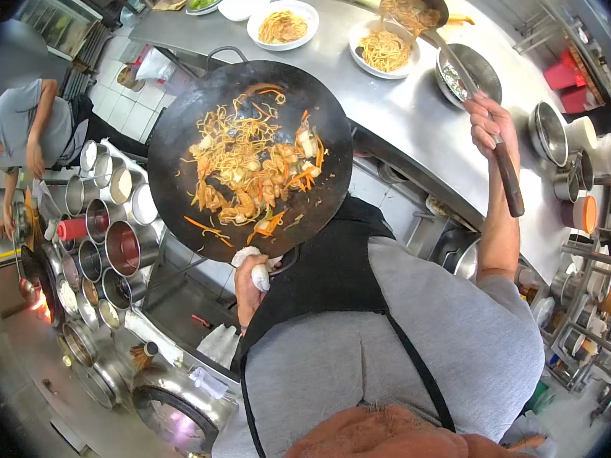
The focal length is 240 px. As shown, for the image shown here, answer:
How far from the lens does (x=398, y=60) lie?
1.535ft

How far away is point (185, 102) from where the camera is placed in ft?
1.437

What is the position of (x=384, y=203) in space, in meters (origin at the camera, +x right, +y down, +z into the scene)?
(0.478, -0.149, 1.362)

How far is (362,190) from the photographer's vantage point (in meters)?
1.370

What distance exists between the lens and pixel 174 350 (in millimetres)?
629

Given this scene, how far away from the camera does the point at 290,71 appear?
1.442 ft

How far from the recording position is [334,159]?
468mm

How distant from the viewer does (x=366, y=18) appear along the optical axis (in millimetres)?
453

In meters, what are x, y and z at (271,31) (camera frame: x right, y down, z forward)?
(-0.098, -0.537, 0.470)

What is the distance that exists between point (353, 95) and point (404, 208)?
98.5 centimetres

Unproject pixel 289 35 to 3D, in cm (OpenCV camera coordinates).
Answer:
(-4.6, -51.0, 46.8)

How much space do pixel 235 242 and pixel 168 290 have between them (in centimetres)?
83.6

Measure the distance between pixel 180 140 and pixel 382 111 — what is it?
1.664 ft

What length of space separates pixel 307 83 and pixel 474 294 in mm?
498

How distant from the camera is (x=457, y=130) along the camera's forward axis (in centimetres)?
51.7

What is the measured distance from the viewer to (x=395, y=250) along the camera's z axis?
0.334 meters

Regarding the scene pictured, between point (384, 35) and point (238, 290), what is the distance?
0.718 m

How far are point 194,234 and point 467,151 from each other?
72.6cm
